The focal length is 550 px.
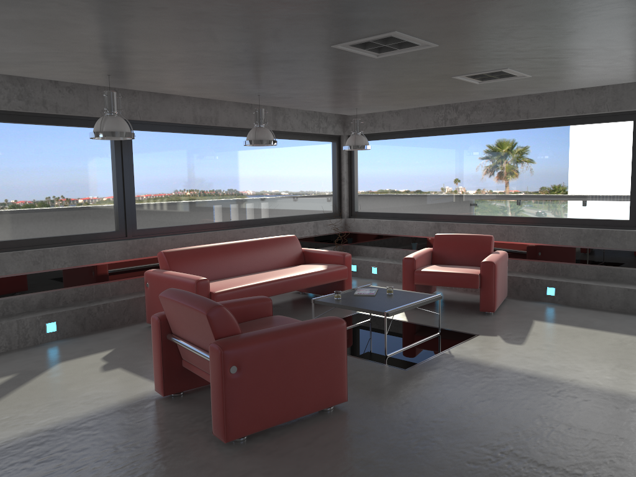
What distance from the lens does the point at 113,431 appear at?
373 centimetres

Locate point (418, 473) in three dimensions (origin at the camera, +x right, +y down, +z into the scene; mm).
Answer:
(574, 1337, 3133)

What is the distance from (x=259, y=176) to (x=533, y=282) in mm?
4300

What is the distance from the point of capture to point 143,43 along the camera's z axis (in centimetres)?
385

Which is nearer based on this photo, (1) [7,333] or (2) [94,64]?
(2) [94,64]

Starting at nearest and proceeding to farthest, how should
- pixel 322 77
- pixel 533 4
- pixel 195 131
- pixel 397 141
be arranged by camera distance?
pixel 533 4 → pixel 322 77 → pixel 195 131 → pixel 397 141

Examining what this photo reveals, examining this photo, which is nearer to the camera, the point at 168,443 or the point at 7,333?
the point at 168,443

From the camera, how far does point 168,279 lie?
19.8 feet

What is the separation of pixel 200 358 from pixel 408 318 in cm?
328

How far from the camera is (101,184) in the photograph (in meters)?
6.72

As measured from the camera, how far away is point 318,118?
368 inches

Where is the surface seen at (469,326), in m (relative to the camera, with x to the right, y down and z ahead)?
(1.71, 0.99, 6.20)

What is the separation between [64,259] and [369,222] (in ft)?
16.8

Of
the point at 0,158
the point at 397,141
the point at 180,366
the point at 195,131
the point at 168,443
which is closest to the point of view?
the point at 168,443

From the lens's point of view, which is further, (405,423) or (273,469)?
(405,423)

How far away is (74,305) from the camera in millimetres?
6258

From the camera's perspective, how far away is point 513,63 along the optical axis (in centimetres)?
473

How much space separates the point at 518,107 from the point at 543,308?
2833mm

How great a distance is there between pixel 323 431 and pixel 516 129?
5857 millimetres

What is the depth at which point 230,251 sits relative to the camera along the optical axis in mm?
7047

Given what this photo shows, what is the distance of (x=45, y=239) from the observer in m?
6.22

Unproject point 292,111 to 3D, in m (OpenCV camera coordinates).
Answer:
(-0.41, -2.04, 8.86)

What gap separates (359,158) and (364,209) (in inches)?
36.7
